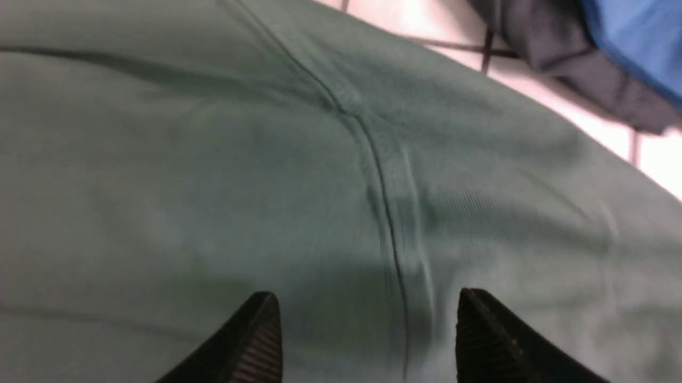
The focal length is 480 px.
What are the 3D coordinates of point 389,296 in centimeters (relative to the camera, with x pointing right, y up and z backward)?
(1.0, -2.6, -13.2)

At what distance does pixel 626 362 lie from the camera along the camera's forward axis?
12.9 cm

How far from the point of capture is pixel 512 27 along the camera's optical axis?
0.146 meters

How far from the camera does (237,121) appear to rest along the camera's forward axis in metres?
0.142

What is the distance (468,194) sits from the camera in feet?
0.453

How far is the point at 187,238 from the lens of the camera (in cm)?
13.5

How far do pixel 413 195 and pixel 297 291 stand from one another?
0.139 feet

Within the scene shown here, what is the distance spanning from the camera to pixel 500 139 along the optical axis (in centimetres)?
14.1

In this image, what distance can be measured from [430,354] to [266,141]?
0.076 meters

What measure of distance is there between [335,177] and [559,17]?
79 mm

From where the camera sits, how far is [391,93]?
14.5 centimetres

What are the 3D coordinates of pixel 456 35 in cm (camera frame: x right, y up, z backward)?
(3.2, 5.1, -14.8)

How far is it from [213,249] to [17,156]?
6.3 cm

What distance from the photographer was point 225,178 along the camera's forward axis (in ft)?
0.457

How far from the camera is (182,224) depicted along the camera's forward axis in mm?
135

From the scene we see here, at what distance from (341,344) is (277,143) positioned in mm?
60

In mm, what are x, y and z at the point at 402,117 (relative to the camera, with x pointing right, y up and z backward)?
(15, 25, -143)

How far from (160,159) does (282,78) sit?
4.2cm
